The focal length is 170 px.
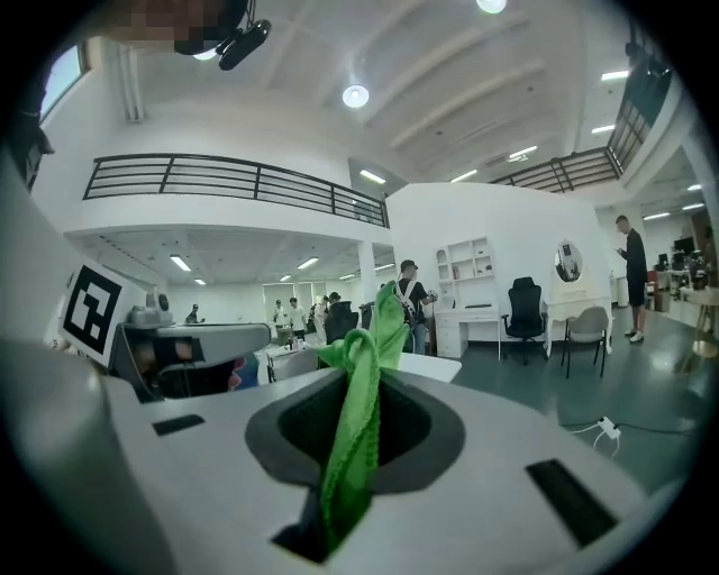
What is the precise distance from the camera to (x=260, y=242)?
119.97 inches

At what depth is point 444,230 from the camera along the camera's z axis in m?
2.821

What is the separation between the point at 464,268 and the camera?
2564mm

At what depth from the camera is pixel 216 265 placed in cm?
373.8

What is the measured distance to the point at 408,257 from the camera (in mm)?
3448

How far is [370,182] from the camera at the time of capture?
5.573 meters

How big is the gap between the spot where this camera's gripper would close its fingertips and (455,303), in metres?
3.016

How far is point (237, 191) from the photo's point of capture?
2.149m

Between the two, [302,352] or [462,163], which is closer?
[302,352]

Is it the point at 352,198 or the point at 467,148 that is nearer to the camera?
the point at 352,198

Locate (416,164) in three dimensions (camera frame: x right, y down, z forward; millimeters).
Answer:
(2061, -4328, 5186)

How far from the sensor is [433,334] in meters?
2.747

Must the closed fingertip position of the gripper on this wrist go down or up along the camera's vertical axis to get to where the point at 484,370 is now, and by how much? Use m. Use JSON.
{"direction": "down", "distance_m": 1.052}

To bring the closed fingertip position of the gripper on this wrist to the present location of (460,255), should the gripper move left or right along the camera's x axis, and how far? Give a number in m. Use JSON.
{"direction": "right", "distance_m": 1.706}

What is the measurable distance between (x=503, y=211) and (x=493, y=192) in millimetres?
369

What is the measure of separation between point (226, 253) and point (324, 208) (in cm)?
242.7

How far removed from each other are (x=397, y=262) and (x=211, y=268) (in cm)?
498.7

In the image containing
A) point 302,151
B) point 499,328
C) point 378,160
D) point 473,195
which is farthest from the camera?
point 378,160

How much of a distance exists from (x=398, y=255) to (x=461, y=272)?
4.701ft

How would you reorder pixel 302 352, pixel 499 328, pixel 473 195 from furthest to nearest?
pixel 473 195 → pixel 499 328 → pixel 302 352

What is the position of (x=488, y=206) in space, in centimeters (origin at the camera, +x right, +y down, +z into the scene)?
(210.2, -127.7, 221.8)

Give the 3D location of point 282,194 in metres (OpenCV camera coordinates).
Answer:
(-1.301, -1.525, 2.542)

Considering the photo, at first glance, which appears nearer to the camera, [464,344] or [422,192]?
[464,344]

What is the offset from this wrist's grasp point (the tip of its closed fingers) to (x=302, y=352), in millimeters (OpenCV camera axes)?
(-463, 513, 1212)

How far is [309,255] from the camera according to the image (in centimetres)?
435.5

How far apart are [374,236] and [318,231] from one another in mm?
1303

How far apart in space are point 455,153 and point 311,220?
5641mm
